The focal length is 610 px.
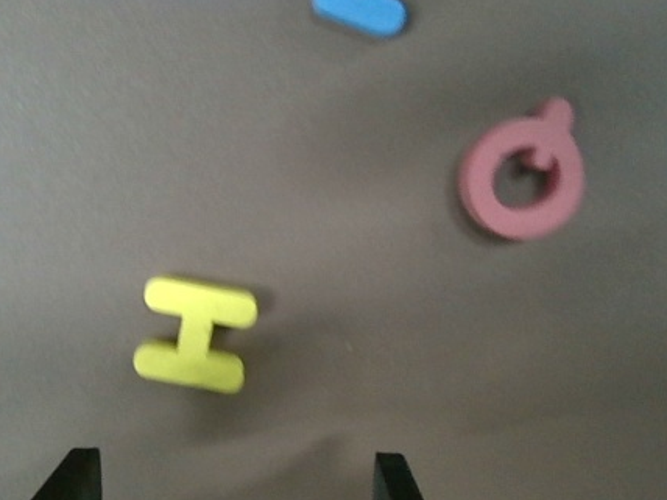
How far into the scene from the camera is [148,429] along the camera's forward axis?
180 millimetres

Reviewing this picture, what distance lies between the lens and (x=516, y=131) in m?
0.169

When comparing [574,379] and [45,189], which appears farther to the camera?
[574,379]

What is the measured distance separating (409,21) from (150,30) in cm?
7.0

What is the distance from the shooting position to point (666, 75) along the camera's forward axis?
0.176 meters

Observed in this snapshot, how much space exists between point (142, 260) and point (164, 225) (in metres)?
0.012

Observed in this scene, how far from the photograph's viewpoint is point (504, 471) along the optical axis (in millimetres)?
194

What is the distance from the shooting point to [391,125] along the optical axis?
0.171 meters

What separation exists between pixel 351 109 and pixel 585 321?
9.4 centimetres

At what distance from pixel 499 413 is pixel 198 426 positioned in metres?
0.093

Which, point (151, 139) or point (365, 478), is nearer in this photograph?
point (151, 139)

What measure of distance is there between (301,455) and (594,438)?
92 millimetres

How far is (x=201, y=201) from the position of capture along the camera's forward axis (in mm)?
169

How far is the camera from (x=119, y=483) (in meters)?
0.182

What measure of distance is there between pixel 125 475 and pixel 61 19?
0.135m

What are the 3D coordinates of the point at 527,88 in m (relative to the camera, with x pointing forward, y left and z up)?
(0.173, -0.053, 0.045)

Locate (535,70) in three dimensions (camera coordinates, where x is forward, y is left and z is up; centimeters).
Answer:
(17.2, -5.5, 4.9)

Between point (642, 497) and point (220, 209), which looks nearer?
point (220, 209)

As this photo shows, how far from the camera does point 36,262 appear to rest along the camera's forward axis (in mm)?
167

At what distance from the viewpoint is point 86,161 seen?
16.3 centimetres

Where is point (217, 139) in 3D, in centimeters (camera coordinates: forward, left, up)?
(16.6, 3.2, 3.1)
